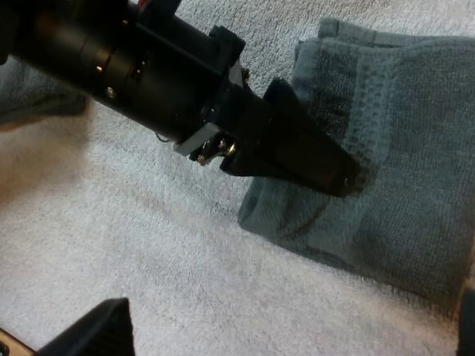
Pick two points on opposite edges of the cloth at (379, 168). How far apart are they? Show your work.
Actual size ≈ 15.5 cm
Edges: (345, 267), (426, 37)
Apparent size = √((426 - 345)² + (267 - 37)²) = 244 px
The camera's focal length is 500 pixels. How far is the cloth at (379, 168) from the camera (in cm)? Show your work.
Distance from the camera = focal length × actual size / apparent size = 500 × 15.5 / 244 = 31.8 cm
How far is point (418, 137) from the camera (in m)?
0.307
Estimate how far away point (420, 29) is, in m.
0.323
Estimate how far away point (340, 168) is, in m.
0.290
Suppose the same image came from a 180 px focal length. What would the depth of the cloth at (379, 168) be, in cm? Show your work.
Distance from the camera = focal length × actual size / apparent size = 180 × 15.5 / 244 = 11.4 cm
